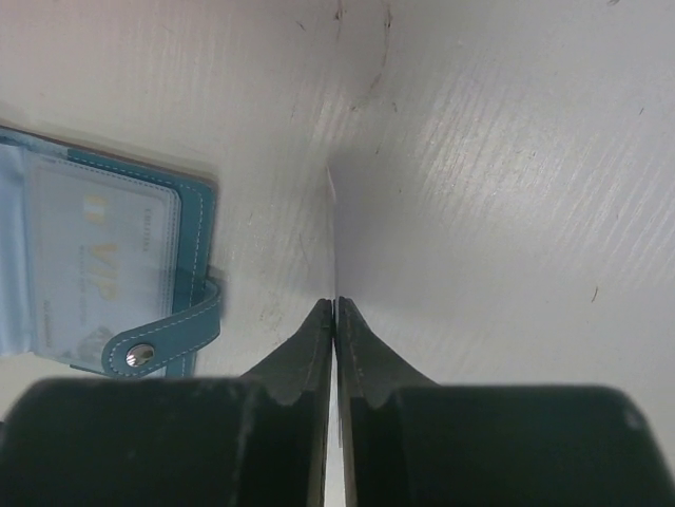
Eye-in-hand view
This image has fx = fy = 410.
[request] Check which of the surface at (24,329) and the surface at (449,171) is farther from the camera.
a: the surface at (449,171)
b: the surface at (24,329)
[reply] b
[request] how far away is the surface at (24,329) from the surface at (381,21)
a: 19.3 centimetres
b: 33.0 centimetres
c: 56.5 centimetres
[reply] a
[request] Camera-to-surface at (139,194) range?
a: 15.5 centimetres
b: 45.4 centimetres
c: 26.5 centimetres
[reply] a
[request] Which is farther out, the surface at (466,38) or the surface at (216,335)?
a: the surface at (216,335)
b: the surface at (466,38)
[reply] a
[request] Tell me how far into the scene the surface at (381,21) sits, measured from the camera.
a: 22.4 centimetres
b: 13.4 centimetres
c: 8.0 centimetres
d: 37.5 centimetres
[reply] b
[request] What's the range from the camera to the surface at (485,24)?
a: 21.2 centimetres
b: 8.1 centimetres
c: 5.0 centimetres
d: 13.1 centimetres
[reply] d
